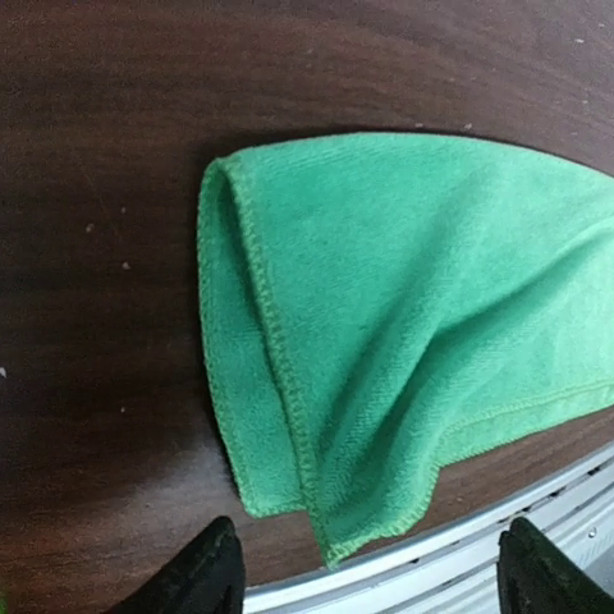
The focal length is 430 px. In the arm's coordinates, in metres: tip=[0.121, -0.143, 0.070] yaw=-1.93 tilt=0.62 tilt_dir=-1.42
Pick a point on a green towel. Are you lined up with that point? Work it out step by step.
Green towel: at (420, 301)
Where the gripper would land if lowered vertically: (275, 444)
Error right in the image: about 0.056 m
Error up in the image: about 0.050 m
Image right, in the arm's axes = (cos(yaw), sin(yaw)) = (cos(-1.93), sin(-1.93)) = (-0.352, -0.936)
Image up, in the arm's axes = (-sin(yaw), cos(yaw)) = (0.936, -0.352)
Move = error right * image right + error up * image up = 0.056 * (-0.352, -0.936) + 0.050 * (0.936, -0.352) = (0.027, -0.070) m
Goal = tip + move = (0.121, -0.143) + (0.027, -0.070) = (0.148, -0.213) m
Length of the move = sqrt(0.027^2 + (-0.070)^2) = 0.075 m
Lined up (within 0.02 m)? 0.075 >= 0.02, so no
